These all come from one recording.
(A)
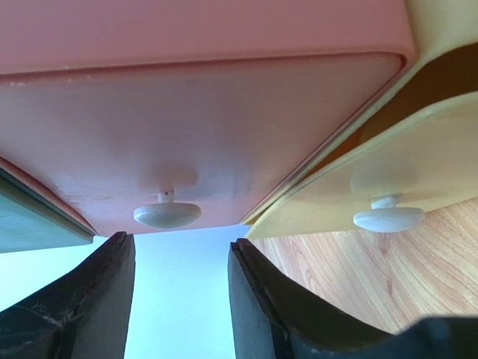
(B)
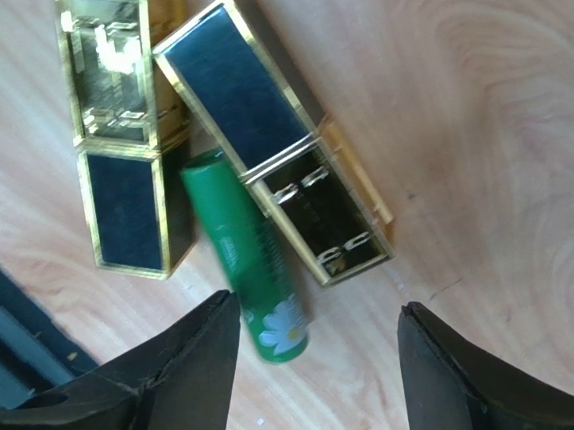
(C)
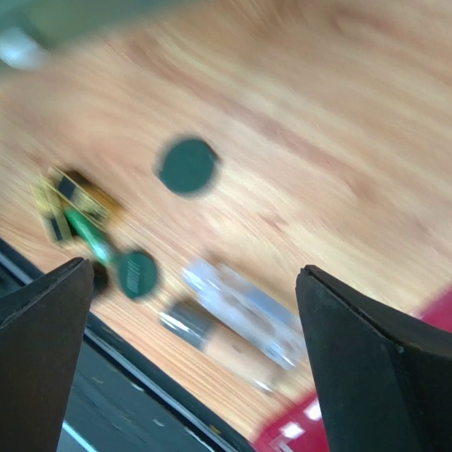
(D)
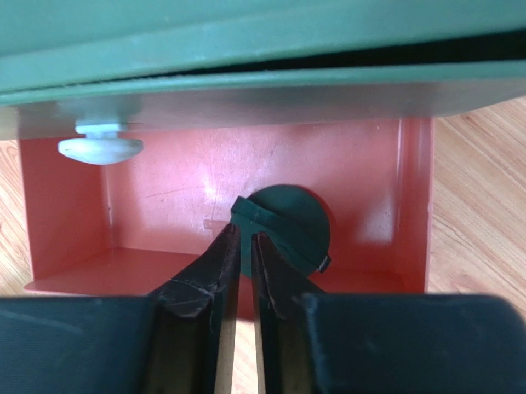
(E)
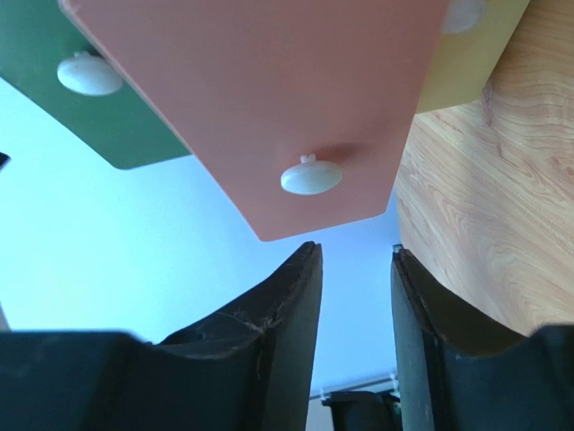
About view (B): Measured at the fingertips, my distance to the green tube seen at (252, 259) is 2.3 cm.
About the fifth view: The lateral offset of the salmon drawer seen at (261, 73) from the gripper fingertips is 3.1 cm to the left.
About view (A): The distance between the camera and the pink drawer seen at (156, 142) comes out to 8.6 cm.
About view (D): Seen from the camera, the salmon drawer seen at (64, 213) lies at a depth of 22.0 cm.
